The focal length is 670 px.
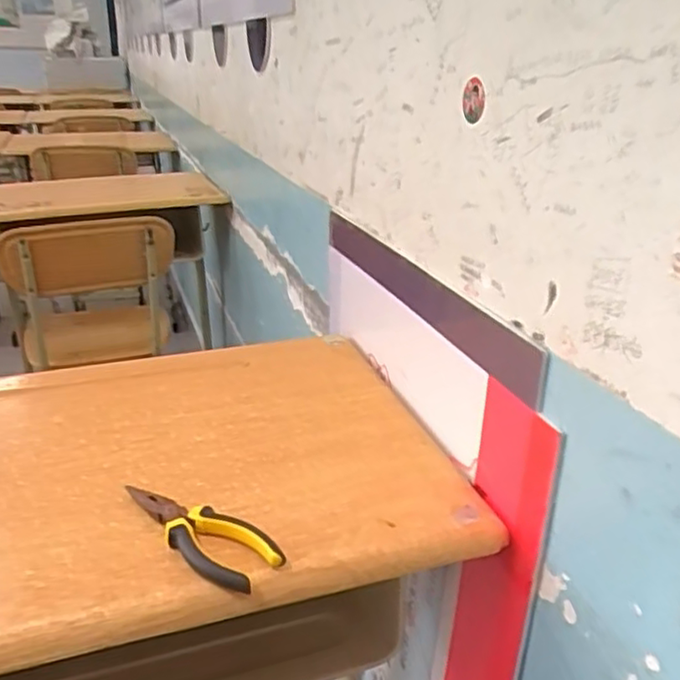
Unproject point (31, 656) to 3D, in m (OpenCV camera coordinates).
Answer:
(-0.202, 0.207, 0.441)

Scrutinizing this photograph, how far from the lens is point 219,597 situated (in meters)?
0.48

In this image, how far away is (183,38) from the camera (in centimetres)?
232.8

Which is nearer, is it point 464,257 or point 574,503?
point 574,503

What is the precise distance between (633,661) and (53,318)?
1.77 m

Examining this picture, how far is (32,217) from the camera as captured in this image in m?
1.48

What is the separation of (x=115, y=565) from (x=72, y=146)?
2.27 meters

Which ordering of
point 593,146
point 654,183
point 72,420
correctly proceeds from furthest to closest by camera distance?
point 72,420
point 593,146
point 654,183

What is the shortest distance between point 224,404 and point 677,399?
0.48 m

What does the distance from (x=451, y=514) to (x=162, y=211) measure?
1265 millimetres

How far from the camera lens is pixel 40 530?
0.54 metres

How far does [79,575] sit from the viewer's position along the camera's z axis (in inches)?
19.51

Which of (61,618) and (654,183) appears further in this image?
(61,618)

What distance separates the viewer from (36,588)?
0.48 m

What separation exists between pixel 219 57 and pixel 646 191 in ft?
5.46

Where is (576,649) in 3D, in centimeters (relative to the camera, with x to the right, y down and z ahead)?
(18.0, 23.6, 51.2)

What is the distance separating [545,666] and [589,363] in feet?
0.90

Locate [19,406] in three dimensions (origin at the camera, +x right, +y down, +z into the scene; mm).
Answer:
(-343, 71, 720)

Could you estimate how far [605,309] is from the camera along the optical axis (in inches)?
17.27

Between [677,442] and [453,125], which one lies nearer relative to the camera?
[677,442]

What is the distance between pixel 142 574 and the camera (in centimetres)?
49.9

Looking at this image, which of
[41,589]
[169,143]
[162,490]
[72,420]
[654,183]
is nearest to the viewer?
[654,183]

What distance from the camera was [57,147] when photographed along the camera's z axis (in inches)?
94.41
